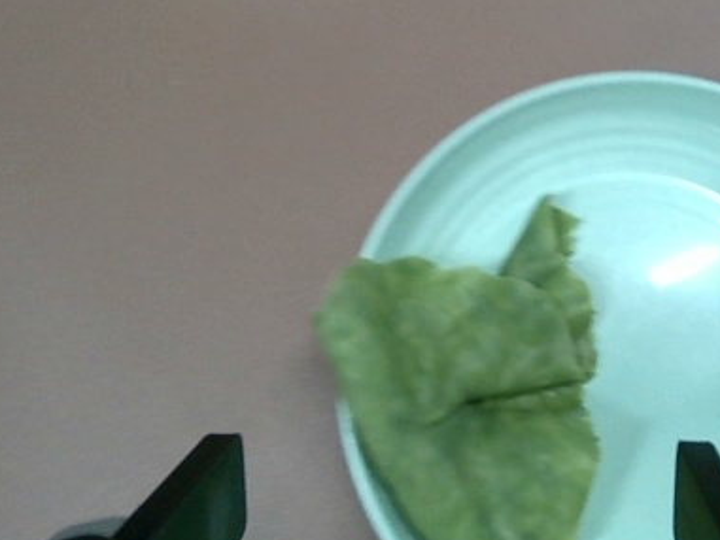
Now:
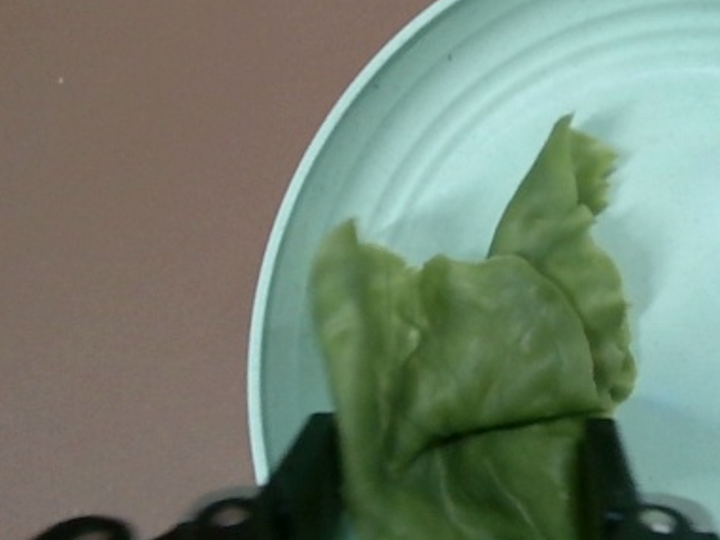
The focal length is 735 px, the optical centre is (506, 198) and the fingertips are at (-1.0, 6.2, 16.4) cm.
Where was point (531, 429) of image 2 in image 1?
[531, 394]
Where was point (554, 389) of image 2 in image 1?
[550, 364]
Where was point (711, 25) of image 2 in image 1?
[656, 148]
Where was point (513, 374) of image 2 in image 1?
[521, 354]
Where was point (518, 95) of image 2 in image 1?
[520, 178]
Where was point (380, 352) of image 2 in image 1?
[425, 333]
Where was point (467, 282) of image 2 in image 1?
[488, 290]
